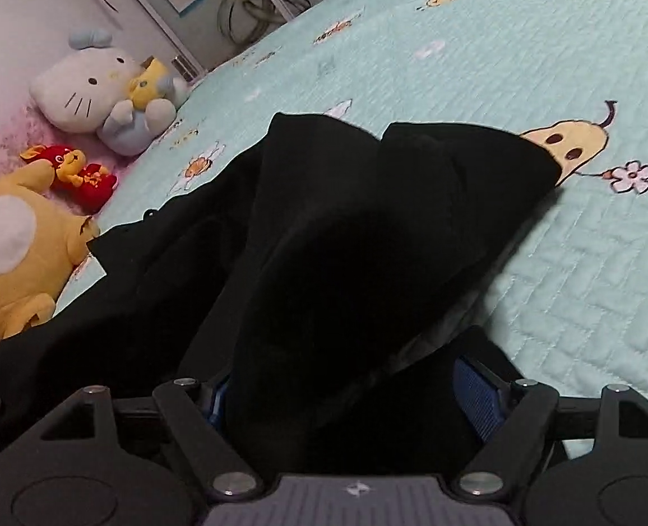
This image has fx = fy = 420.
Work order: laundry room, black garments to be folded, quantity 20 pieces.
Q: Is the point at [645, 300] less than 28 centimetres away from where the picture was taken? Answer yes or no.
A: yes
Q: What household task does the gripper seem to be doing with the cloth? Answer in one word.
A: Folding
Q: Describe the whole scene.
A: A black gripper is at a piece of black clothing lying on a bed with a light blue-green quilted cover. The cover has small cartoon and flower prints. Several plush toys sit along the left side, next to a pale wall.
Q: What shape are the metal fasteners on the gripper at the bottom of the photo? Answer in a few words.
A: Round, like small discs
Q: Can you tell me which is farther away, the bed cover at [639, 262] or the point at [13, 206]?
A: the point at [13, 206]
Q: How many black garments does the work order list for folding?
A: The work order lists 20 pieces.
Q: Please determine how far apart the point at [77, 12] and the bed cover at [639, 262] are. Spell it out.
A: two hundred forty-four centimetres
